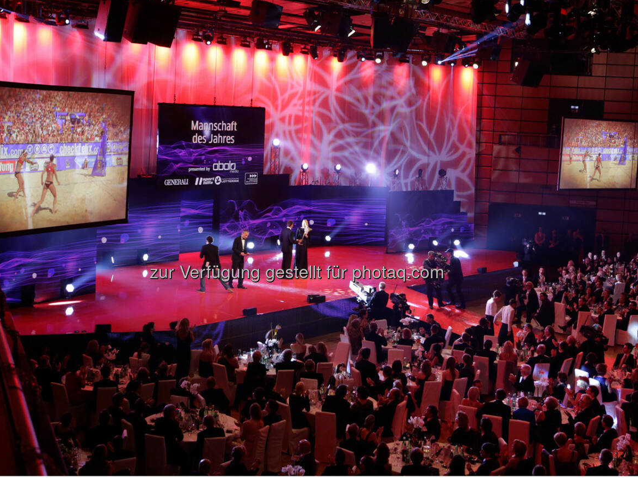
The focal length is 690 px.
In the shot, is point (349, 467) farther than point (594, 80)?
No

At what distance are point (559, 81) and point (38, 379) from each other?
691 inches

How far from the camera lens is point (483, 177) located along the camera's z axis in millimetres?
21447

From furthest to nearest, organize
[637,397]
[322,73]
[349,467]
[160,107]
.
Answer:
[322,73] > [160,107] > [637,397] > [349,467]

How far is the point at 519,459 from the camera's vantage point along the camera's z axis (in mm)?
5830

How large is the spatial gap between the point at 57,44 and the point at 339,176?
833 centimetres

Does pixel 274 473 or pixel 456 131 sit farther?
pixel 456 131

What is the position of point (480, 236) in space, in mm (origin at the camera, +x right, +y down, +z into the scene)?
(5030, -87, 21547)

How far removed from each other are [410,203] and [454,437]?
12.6 m

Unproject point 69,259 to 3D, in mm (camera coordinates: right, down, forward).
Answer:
(-4640, 377, 12733)

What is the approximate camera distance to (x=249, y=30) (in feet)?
53.3

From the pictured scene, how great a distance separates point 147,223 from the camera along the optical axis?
15.5 meters

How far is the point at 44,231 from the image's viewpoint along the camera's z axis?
11.2 metres

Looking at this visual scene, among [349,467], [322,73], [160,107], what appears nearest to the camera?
[349,467]

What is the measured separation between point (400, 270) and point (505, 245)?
604 cm

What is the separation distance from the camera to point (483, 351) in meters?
9.86

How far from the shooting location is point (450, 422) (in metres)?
8.46

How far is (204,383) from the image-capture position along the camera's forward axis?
28.2 ft

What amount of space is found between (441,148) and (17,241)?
1309 cm

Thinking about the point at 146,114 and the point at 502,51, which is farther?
the point at 502,51

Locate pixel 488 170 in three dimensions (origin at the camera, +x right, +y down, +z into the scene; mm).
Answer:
(5213, -2116, 21368)

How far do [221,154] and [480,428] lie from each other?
10669 millimetres

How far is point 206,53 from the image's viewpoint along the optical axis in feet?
54.3
